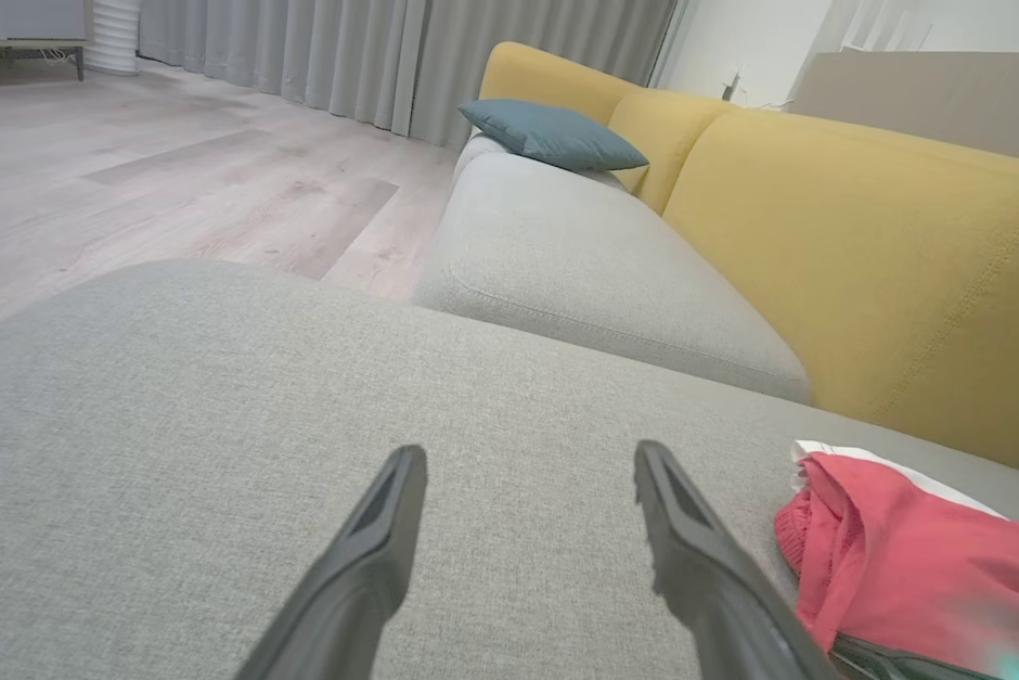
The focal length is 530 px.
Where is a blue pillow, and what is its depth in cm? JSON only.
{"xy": [547, 131], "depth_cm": 160.1}
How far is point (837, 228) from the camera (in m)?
0.830
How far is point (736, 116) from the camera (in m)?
1.384
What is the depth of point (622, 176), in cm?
194.4
